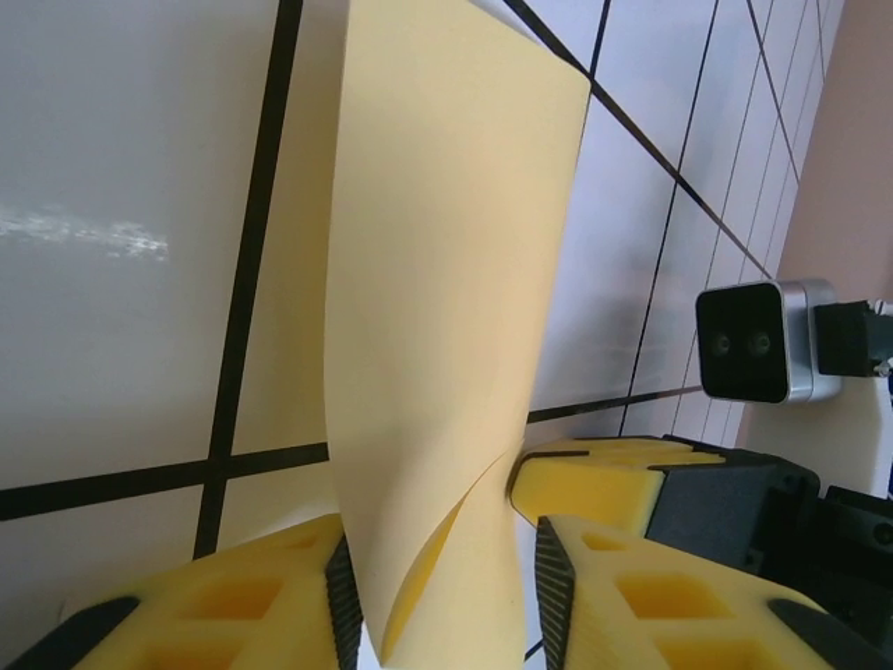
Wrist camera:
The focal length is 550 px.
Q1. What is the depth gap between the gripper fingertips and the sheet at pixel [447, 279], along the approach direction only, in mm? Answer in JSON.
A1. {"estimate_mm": 42}

